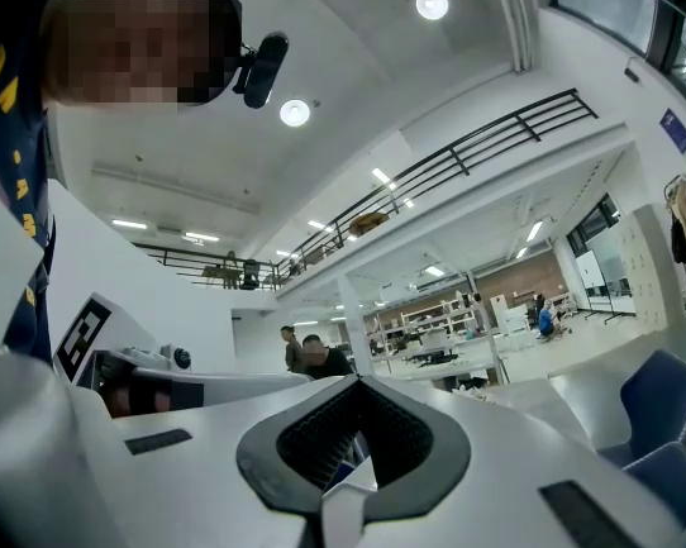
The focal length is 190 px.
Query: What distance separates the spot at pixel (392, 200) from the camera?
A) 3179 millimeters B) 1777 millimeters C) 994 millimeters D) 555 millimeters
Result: A)
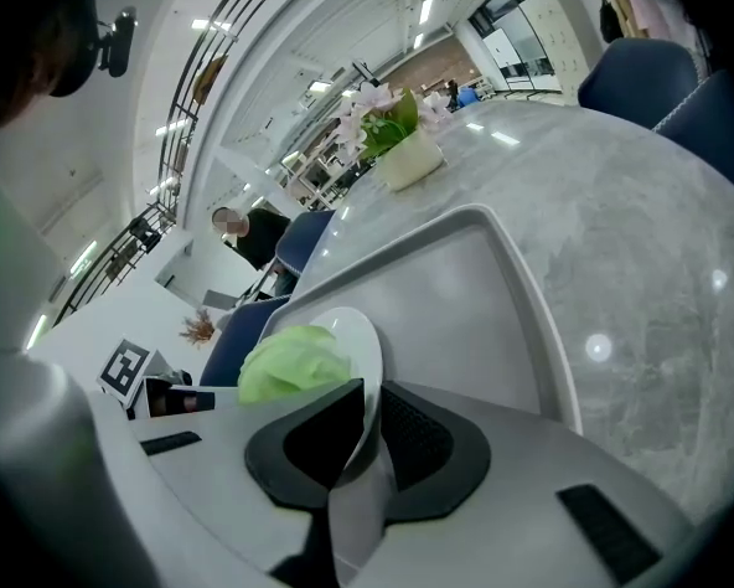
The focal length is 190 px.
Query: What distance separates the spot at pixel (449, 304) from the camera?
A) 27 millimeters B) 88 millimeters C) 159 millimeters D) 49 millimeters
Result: C)
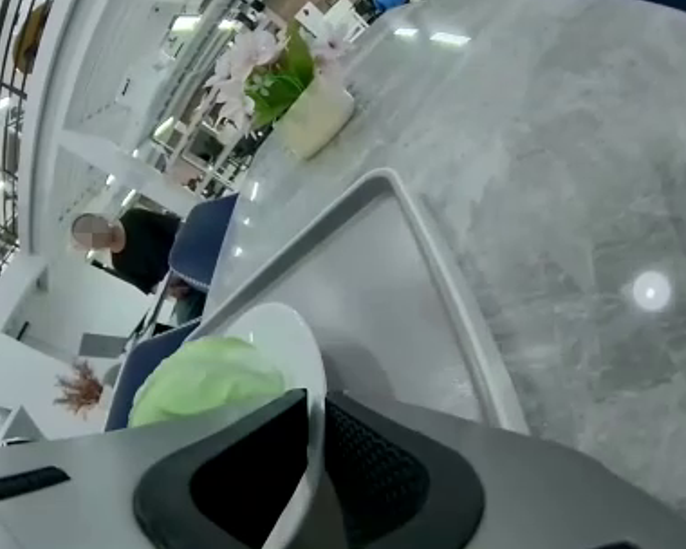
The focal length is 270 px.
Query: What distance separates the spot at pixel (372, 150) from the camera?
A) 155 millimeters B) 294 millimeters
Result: B)
